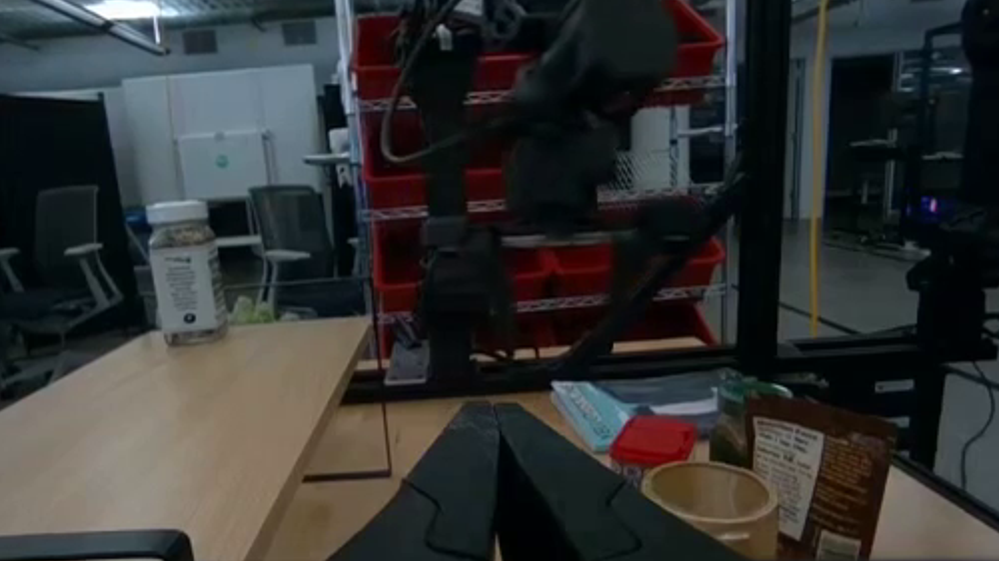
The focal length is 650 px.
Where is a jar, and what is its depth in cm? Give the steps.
Pixel: (182, 242)
Opposite edges: (175, 203), (197, 341)
Size in the image = √((197 - 175)² + (341 - 203)²) = 140 px
Actual size ≈ 10.4 cm
Distance = focal length · actual size / size in the image = 650 · 10.4 / 140 = 48.3 cm
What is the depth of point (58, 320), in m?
3.52
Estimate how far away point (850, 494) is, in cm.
33.5
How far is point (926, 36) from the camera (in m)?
4.31
